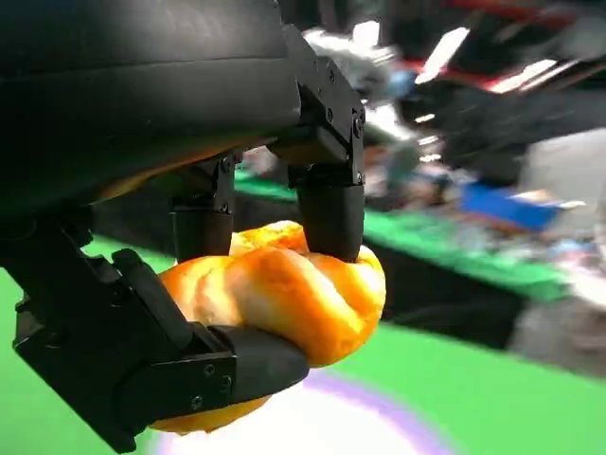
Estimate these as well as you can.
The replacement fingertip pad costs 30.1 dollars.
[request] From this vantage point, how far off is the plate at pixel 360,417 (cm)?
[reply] 29.4 cm
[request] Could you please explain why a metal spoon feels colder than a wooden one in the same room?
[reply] Metal conducts heat away from your hand faster than wood does.
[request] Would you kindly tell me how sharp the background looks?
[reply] Very blurry.
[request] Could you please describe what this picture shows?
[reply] A black robotic gripper holds a shiny golden-orange item that looks like bread above a green surface with a white, purple-edged round shape on it, in front of a blurry, cluttered room.
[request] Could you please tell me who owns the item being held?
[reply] I'm sorry, but the photo can't tell me who owns it.
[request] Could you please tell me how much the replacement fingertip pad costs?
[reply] 30.1 dollars.
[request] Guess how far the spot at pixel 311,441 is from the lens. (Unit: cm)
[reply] 26.3 cm
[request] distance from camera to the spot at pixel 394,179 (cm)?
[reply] 170.6 cm
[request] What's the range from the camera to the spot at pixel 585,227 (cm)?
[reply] 112.6 cm
